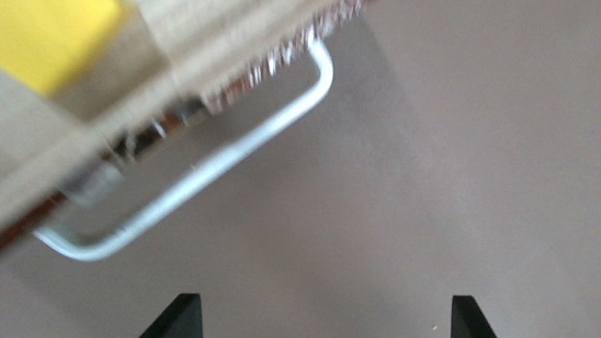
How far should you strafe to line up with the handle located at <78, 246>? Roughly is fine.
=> 12 centimetres left
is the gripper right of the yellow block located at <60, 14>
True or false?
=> True
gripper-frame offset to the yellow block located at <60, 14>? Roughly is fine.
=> 10 centimetres left; 12 centimetres up; 1 centimetre forward
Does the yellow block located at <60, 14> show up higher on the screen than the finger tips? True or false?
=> True
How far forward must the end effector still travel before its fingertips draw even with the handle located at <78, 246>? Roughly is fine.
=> 4 centimetres
